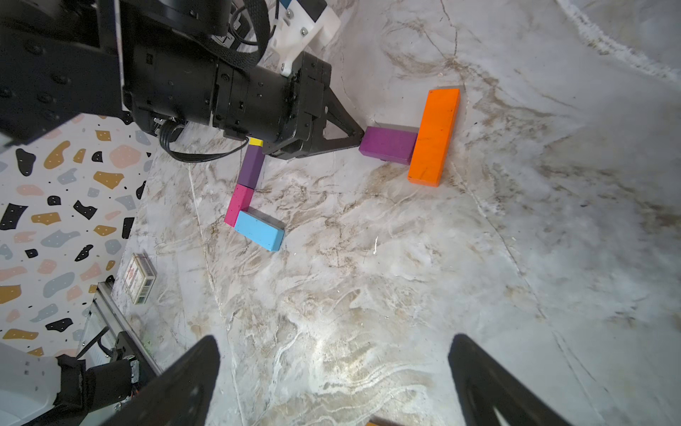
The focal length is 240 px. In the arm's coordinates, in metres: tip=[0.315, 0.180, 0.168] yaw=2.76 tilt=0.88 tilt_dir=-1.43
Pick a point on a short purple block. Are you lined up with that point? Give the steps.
Short purple block: pixel (386, 144)
Where the gripper would land if lowered vertically: (422, 311)
Offset right in the picture ≈ -0.018 m
Offset up in the picture ≈ 0.155 m
Picture right, in the arm's axes = (cos(yaw), sin(yaw)) = (cos(2.76), sin(2.76)) = (-0.928, 0.372)
Picture up, in the arm's axes = (-sin(yaw), cos(yaw)) = (-0.372, -0.928)
Move = offset right × picture right + offset up × picture up = -0.018 × (-0.928, 0.372) + 0.155 × (-0.372, -0.928) = (-0.041, -0.151) m
New position = tip + move = (0.315, 0.180) + (-0.041, -0.151) = (0.274, 0.029) m
Length of the move = √((-0.041)² + (-0.151)²) = 0.156 m
Lined up (within 0.02 m)? 0.156 ≥ 0.02, so no
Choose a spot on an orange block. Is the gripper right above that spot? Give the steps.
Orange block: pixel (436, 129)
Where the gripper would land if lowered vertically: (422, 311)
Offset right in the picture ≈ 0.032 m
Offset up in the picture ≈ 0.157 m
Picture right, in the arm's axes = (cos(yaw), sin(yaw)) = (cos(2.76), sin(2.76)) = (-0.928, 0.372)
Picture up, in the arm's axes = (-sin(yaw), cos(yaw)) = (-0.372, -0.928)
Move = offset right × picture right + offset up × picture up = 0.032 × (-0.928, 0.372) + 0.157 × (-0.372, -0.928) = (-0.088, -0.134) m
New position = tip + move = (0.315, 0.180) + (-0.088, -0.134) = (0.227, 0.046) m
Length of the move = √((-0.088)² + (-0.134)²) = 0.160 m
Lined up (within 0.02 m)? 0.160 ≥ 0.02, so no
